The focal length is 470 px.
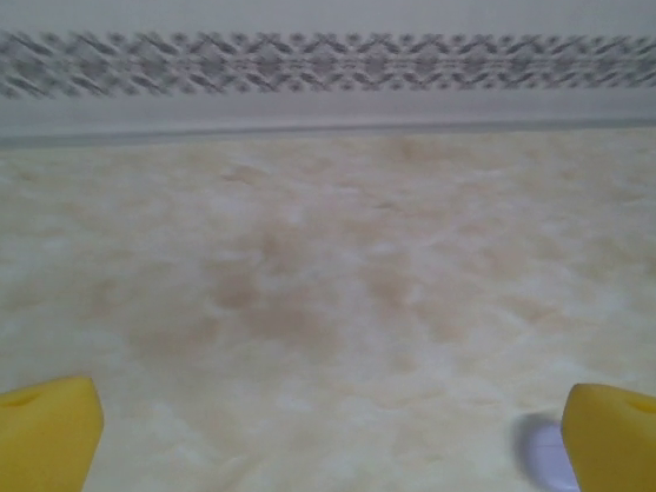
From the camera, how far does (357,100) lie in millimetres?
551

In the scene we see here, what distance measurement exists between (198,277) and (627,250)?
42.5 centimetres

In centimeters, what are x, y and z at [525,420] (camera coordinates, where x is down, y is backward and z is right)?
(13.3, -35.2, 15.1)

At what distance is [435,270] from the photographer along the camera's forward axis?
43.3 cm

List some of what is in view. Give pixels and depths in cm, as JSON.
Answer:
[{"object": "lilac case", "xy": [543, 458], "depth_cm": 33.6}]

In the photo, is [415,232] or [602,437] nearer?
[602,437]

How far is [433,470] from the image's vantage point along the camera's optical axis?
325 mm

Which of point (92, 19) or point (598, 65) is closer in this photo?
point (92, 19)

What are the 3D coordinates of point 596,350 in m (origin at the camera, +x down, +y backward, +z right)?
(0.089, -0.395, 0.230)

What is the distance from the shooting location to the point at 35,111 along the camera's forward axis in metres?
0.49

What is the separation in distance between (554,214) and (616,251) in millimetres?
69

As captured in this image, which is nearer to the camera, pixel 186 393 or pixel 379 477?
pixel 379 477

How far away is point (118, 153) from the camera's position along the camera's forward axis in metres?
0.49

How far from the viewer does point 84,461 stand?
92 millimetres

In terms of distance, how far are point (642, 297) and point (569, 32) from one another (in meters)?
0.31

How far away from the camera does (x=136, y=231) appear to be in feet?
1.42

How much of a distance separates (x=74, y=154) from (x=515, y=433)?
0.49m

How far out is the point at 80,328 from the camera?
36.7 centimetres
